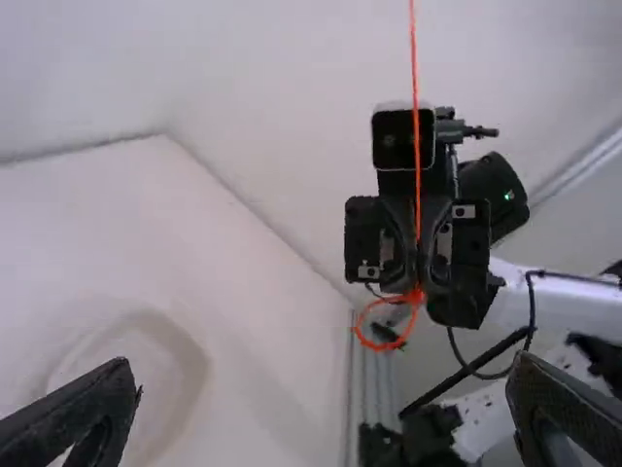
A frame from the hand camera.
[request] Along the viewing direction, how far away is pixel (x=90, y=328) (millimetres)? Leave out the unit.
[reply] 454
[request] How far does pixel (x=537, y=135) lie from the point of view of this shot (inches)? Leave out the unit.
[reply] 34.9
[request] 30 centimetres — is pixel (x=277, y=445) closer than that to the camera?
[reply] No
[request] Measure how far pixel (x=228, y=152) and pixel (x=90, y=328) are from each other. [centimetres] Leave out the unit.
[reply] 63.4
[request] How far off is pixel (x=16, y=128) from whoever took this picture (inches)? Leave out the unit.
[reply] 20.6
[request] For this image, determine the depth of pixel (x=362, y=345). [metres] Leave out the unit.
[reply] 0.878
